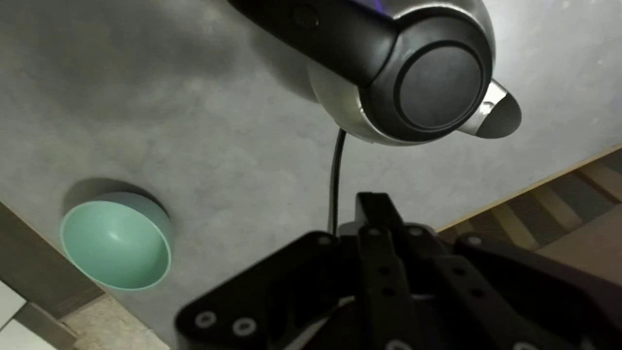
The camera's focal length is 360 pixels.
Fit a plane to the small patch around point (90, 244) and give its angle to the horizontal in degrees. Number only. 61
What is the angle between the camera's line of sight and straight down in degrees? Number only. 26
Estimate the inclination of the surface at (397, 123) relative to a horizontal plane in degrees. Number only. 23
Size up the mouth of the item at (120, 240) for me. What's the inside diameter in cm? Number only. 13.7
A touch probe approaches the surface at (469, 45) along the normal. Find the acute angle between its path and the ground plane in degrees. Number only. 74
